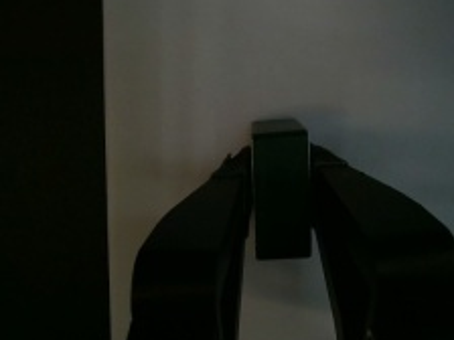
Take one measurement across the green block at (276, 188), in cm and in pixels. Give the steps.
Actual size ≈ 2.1 cm
Edge pixels: (253, 189), (308, 188)
Apparent size = √((308 - 253)² + (189 - 188)²) = 55 px
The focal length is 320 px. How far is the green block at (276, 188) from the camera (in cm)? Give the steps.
Depth = focal length · actual size / apparent size = 320 · 2.1 / 55 = 12.2 cm
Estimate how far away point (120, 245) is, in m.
0.158
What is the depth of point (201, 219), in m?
0.086
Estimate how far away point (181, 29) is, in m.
0.150
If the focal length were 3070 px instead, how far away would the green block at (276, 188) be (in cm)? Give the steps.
Depth = focal length · actual size / apparent size = 3070 · 2.1 / 55 = 117.2 cm
